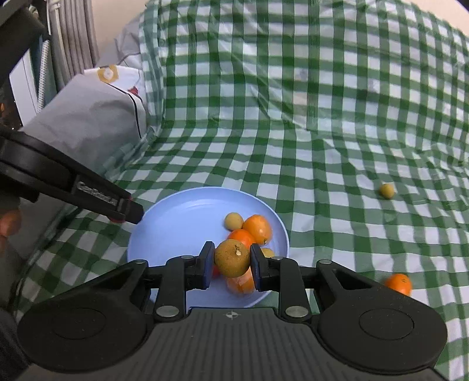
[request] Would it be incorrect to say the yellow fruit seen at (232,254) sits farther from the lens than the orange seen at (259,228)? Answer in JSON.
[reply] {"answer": "yes"}
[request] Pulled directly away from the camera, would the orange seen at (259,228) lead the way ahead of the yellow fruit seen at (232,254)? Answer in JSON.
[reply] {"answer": "yes"}
